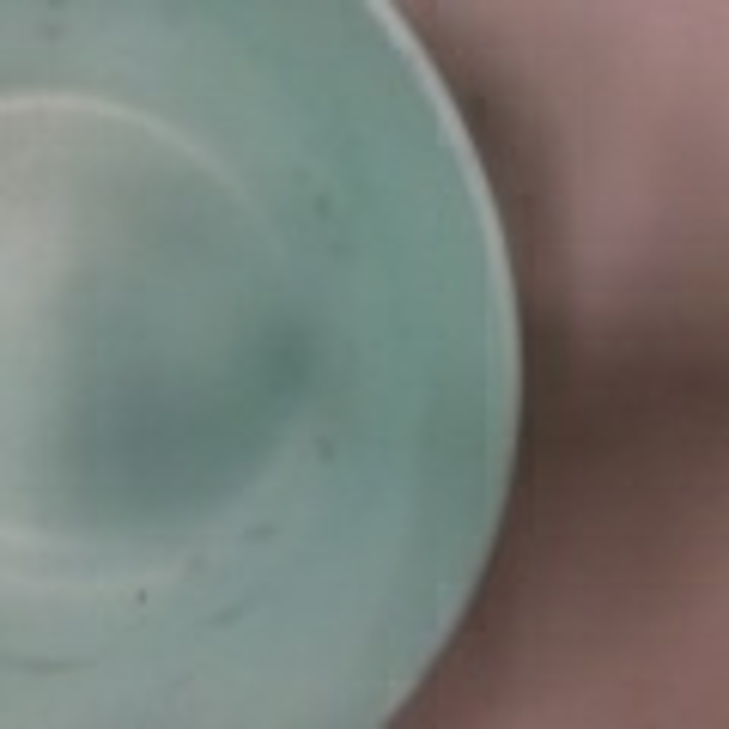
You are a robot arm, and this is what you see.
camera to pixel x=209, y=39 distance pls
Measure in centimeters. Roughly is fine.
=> around 13 cm
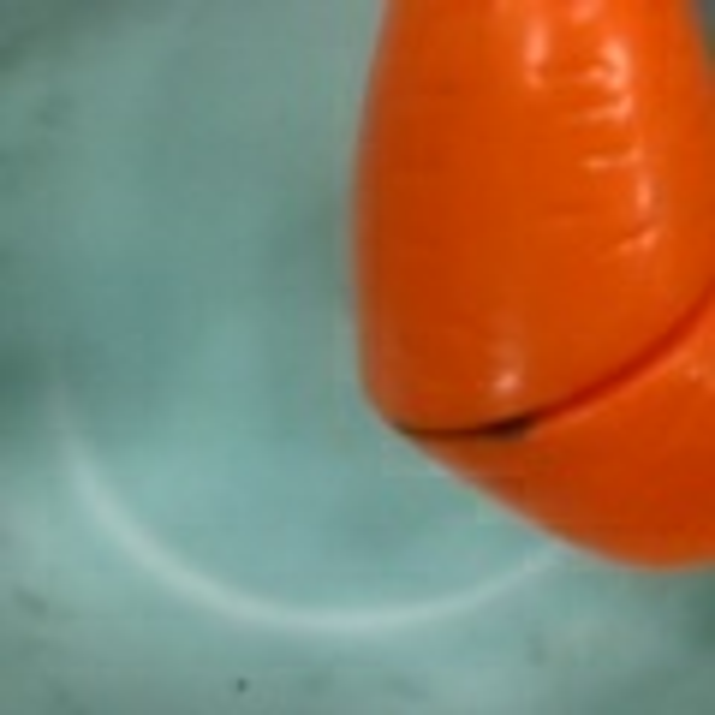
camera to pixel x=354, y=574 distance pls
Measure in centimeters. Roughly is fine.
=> around 12 cm
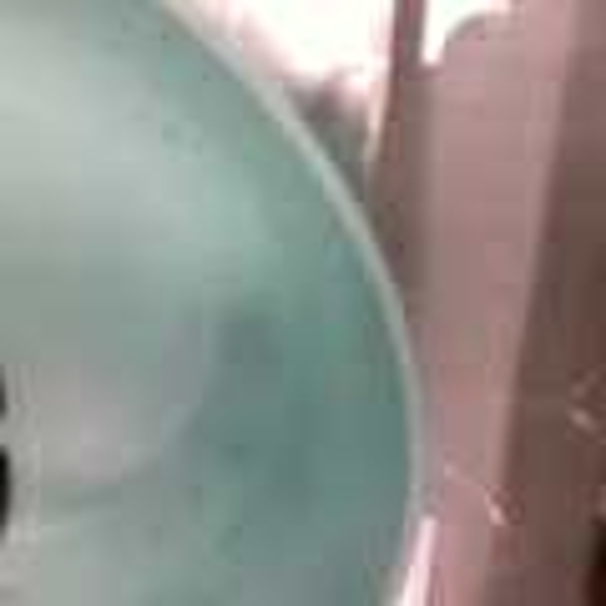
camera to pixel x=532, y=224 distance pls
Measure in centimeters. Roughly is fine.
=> around 19 cm
